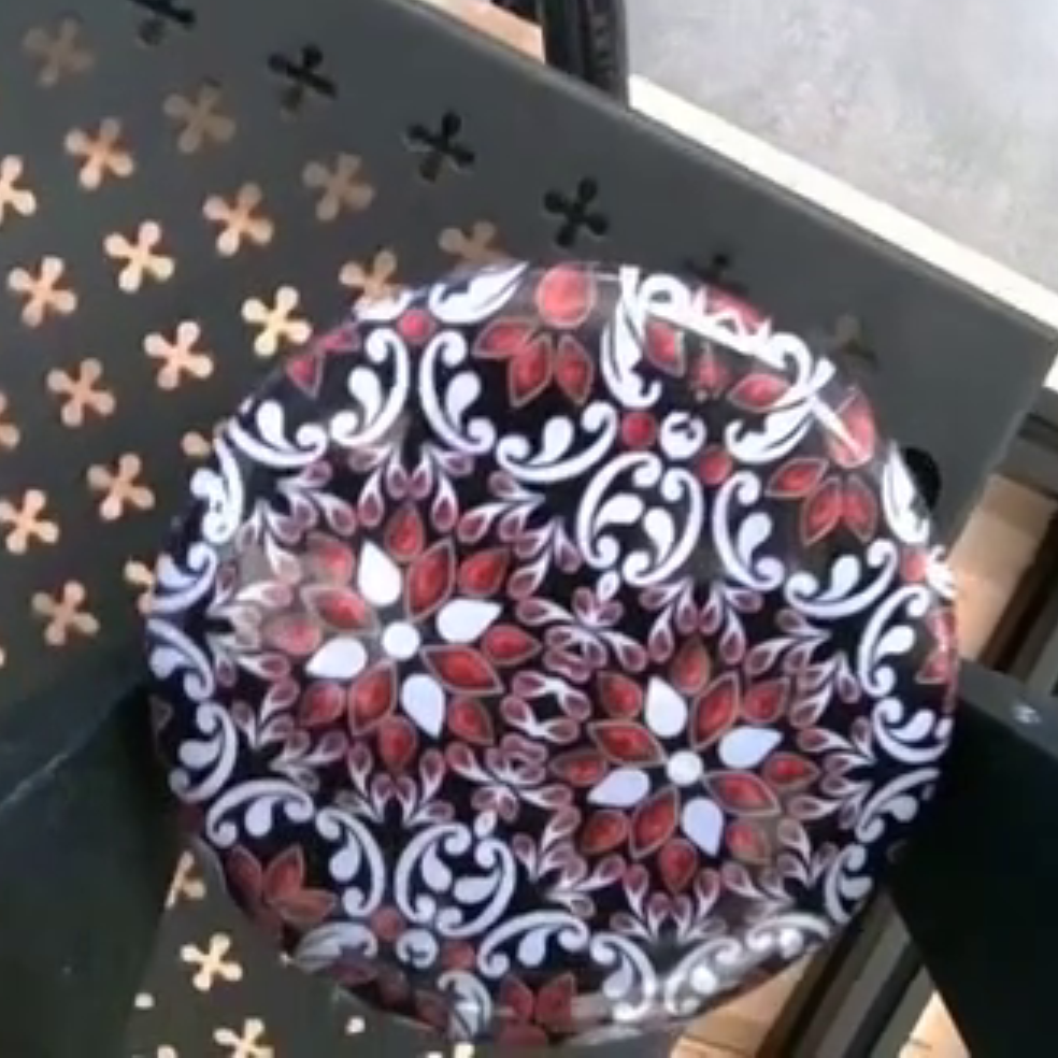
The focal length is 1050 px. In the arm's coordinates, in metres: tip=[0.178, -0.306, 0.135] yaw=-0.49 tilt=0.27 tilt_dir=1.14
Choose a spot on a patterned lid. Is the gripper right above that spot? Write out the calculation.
Patterned lid: at (553, 646)
Spot straight below the gripper: (534, 659)
Gap right in the picture ≈ -0.002 m
Gap up in the picture ≈ 0.009 m
Picture right, in the arm's axes = (cos(yaw), sin(yaw)) = (cos(-0.49), sin(-0.49)) = (0.882, -0.471)
Picture up, in the arm's axes = (-sin(yaw), cos(yaw)) = (0.471, 0.882)
Move = gap right × picture right + gap up × picture up = -0.002 × (0.882, -0.471) + 0.009 × (0.471, 0.882) = (0.002, 0.009) m
New position = tip + move = (0.178, -0.306) + (0.002, 0.009) = (0.180, -0.297) m
Length of the move = √(0.002² + 0.009²) = 0.009 m
Lined up (within 0.02 m)? 0.009 < 0.02, so yes
